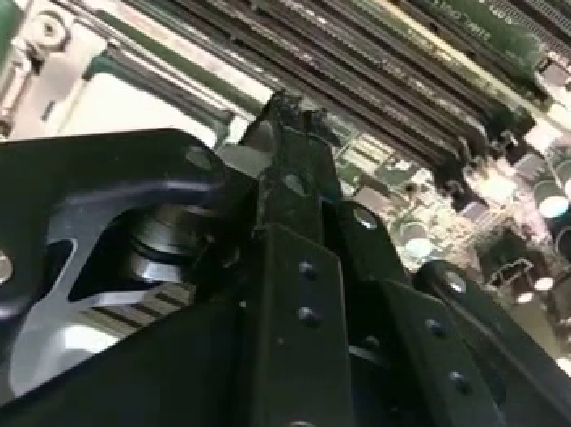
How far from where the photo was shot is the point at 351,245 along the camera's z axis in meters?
0.114

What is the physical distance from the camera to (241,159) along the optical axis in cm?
12.9

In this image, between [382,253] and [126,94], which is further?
[126,94]

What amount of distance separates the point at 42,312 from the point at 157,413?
0.032 m

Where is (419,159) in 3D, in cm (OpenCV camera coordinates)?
(3.8, -1.6, 18.7)

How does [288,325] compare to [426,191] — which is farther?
[426,191]

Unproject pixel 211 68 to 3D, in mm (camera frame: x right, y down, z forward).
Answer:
(-20, -39, 170)

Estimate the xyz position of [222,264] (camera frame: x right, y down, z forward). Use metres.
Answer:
(-0.011, 0.009, 0.111)

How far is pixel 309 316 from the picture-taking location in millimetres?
85

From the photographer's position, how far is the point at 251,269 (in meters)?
0.094

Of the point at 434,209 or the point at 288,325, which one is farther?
the point at 434,209

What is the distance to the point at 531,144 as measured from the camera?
172 mm

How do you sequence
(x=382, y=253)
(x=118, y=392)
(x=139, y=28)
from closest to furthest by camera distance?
(x=118, y=392)
(x=382, y=253)
(x=139, y=28)

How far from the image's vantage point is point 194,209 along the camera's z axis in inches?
4.21

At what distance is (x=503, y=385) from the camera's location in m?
0.104

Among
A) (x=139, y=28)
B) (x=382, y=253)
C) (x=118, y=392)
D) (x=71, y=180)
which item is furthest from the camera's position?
(x=139, y=28)

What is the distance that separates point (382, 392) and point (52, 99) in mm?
126

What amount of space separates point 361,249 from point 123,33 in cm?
9.0

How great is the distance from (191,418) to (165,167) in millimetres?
45

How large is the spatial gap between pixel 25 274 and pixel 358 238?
0.063m

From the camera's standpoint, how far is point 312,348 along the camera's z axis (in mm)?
78

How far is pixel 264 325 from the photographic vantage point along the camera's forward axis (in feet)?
0.256
